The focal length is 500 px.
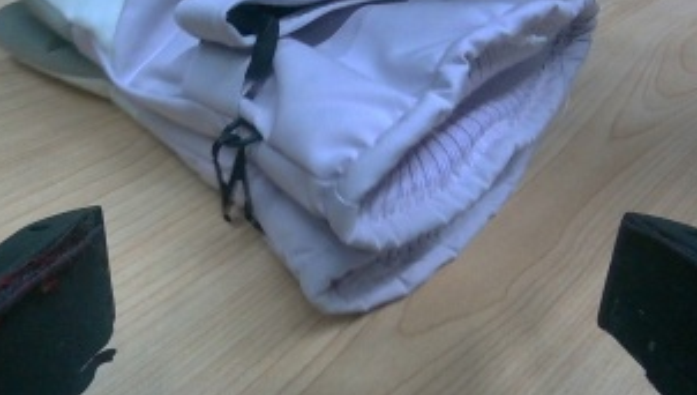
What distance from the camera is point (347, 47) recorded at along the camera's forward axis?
142 millimetres

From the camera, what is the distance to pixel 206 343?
13.3cm

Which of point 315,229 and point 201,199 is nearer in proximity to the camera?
point 315,229

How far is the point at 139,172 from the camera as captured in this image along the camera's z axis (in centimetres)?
18.3

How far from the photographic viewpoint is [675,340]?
0.251 feet

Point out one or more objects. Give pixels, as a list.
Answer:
- black cord [238,158]

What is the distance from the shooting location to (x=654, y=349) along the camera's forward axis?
80 mm

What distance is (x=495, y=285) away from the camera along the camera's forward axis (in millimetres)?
152

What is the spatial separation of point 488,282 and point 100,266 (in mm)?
112

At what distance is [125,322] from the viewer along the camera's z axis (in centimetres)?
13.6

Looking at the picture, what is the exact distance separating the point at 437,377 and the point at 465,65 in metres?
0.079

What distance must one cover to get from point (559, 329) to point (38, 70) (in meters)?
0.249

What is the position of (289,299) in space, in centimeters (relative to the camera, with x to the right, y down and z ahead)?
(-1.7, 3.0, 14.5)

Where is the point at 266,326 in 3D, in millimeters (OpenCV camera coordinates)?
(-23, 36, 138)

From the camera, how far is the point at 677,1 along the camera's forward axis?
0.305 m

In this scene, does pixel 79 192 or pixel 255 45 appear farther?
pixel 79 192

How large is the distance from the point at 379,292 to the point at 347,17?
3.14 inches

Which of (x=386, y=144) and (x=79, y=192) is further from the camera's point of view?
(x=79, y=192)
